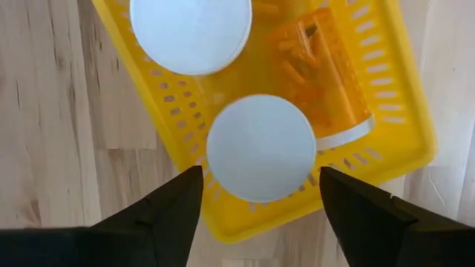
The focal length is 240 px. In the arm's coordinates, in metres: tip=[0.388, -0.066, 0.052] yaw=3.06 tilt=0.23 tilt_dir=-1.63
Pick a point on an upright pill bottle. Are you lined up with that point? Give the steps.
Upright pill bottle: at (260, 147)
Spot straight below the gripper: (265, 175)
Error right in the picture ≈ -0.003 m
Error up in the picture ≈ 0.015 m
Picture right, in the arm's axes = (cos(yaw), sin(yaw)) = (cos(3.06), sin(3.06)) = (-0.997, 0.082)
Picture up, in the arm's axes = (-sin(yaw), cos(yaw)) = (-0.082, -0.997)
Move = error right × picture right + error up × picture up = -0.003 × (-0.997, 0.082) + 0.015 × (-0.082, -0.997) = (0.002, -0.015) m
New position = tip + move = (0.388, -0.066) + (0.002, -0.015) = (0.390, -0.081) m
Distance to move = √(0.002² + (-0.015)²) = 0.015 m
Lined up (within 0.02 m)? 0.015 < 0.02, so yes
